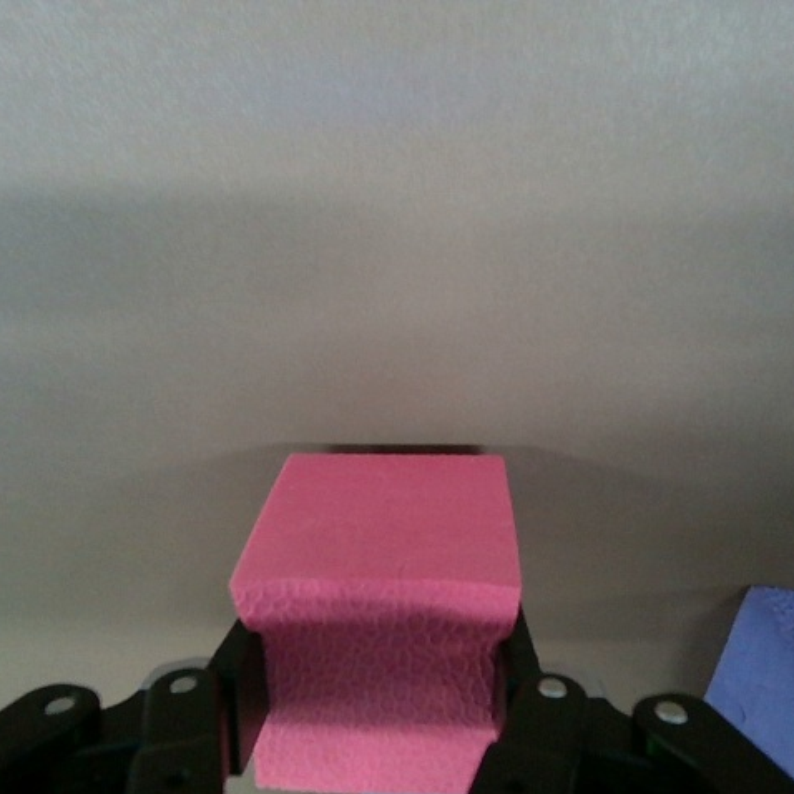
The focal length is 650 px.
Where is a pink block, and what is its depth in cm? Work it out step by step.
Pixel: (377, 573)
Edge pixels: (248, 625), (512, 625)
Apparent size = 512 - 248 = 264 px
True size ~ 5.6 cm
Depth = focal length * true size / apparent size = 650 * 5.6 / 264 = 13.8 cm
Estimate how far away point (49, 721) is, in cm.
10.3
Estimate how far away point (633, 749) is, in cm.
10.6
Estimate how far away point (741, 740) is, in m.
0.100
